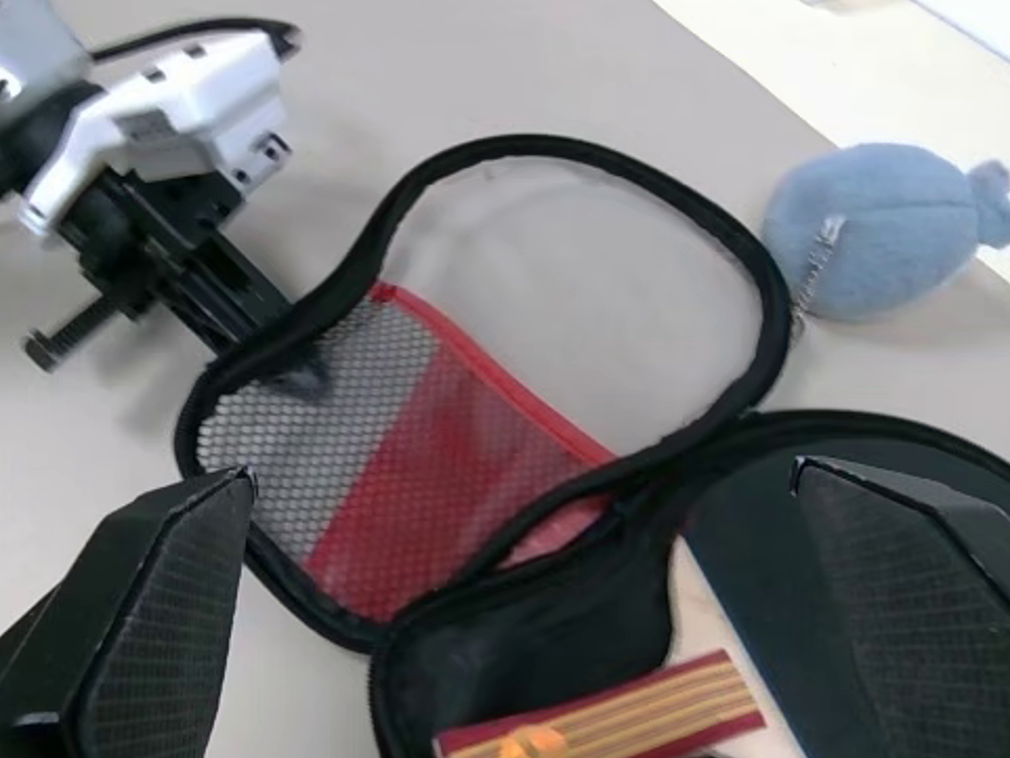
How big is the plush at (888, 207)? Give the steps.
Physical size ≈ 7.1 cm
Opposite edges: (857, 145), (929, 290)
Size in pixels = √((929 − 857)² + (290 − 145)²) = 162 px
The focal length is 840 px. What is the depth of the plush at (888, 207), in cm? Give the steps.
Depth = focal length × physical size ÷ size in pixels = 840 × 7.1 ÷ 162 = 36.8 cm
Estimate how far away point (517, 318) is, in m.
0.373
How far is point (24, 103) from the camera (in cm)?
27.3
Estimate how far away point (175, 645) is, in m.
0.077
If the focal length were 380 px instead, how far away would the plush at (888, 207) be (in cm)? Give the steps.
Depth = focal length × physical size ÷ size in pixels = 380 × 7.1 ÷ 162 = 16.7 cm
